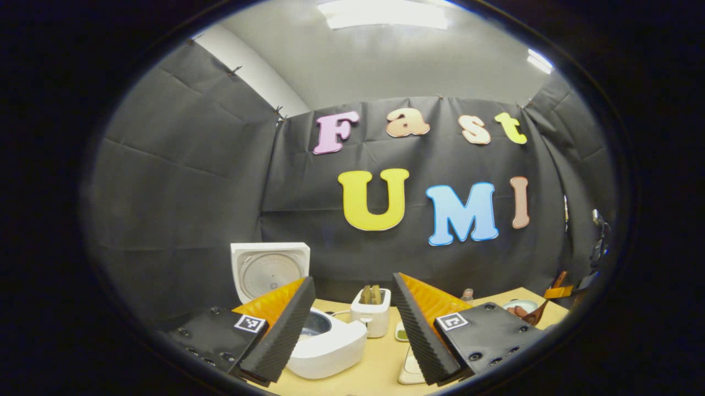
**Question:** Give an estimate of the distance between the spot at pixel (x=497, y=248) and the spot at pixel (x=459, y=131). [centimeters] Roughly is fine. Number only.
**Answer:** 77

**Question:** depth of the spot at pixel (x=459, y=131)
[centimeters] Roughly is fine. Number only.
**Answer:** 82

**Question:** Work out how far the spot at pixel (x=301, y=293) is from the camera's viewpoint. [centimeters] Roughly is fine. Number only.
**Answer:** 11

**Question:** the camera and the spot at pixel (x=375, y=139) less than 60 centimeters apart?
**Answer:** no

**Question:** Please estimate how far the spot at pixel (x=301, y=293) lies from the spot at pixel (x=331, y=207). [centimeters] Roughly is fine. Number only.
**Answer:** 81

